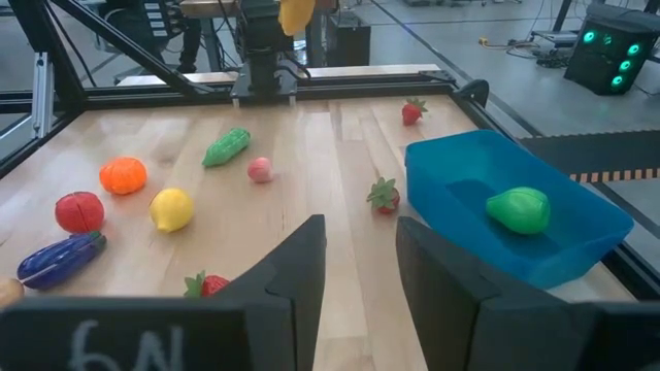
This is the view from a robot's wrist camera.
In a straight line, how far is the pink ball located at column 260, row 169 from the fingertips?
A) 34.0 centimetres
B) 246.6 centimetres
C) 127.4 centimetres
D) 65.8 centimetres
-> A
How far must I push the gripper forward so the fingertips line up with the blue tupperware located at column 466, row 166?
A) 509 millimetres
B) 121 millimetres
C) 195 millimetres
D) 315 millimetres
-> D
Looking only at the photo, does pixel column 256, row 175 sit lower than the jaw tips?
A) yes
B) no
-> B
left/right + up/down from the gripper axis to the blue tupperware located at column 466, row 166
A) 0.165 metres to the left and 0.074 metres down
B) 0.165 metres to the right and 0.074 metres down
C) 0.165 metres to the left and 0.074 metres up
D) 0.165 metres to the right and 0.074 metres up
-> B
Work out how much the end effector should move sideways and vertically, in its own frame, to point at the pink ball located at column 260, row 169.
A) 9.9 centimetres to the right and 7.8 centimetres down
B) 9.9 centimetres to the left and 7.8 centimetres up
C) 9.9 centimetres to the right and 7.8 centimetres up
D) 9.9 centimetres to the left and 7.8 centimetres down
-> D
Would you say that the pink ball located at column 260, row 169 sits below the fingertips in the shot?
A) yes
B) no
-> B
